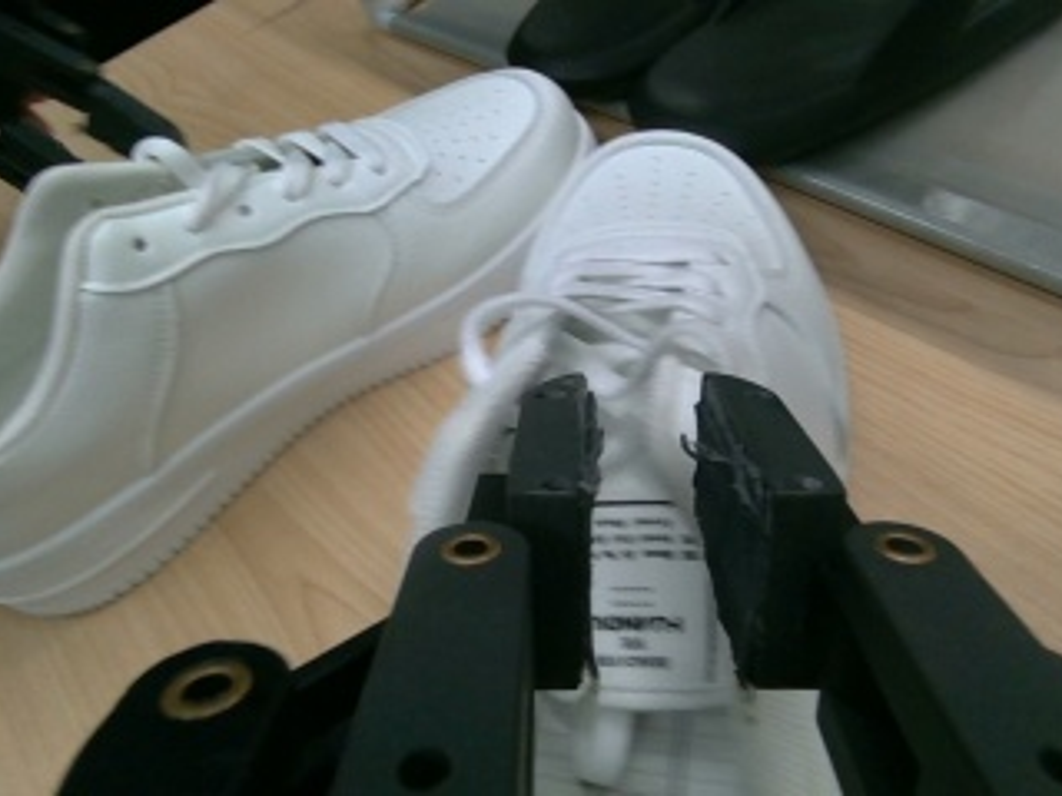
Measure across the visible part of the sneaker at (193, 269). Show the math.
Actual span: about 10.3 cm
Opposite edges: (114, 163), (308, 424)
Span in pixels = sqrt((308 - 114)^2 + (424 - 163)^2) = 325 px
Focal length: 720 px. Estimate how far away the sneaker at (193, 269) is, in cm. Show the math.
Distance from the camera = focal length * actual span / span in pixels = 720 * 10.3 / 325 = 22.8 cm
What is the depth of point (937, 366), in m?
0.241
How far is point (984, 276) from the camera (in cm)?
25.8
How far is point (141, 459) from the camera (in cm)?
22.1
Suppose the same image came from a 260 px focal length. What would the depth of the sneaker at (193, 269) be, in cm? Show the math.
Distance from the camera = focal length * actual span / span in pixels = 260 * 10.3 / 325 = 8.2 cm
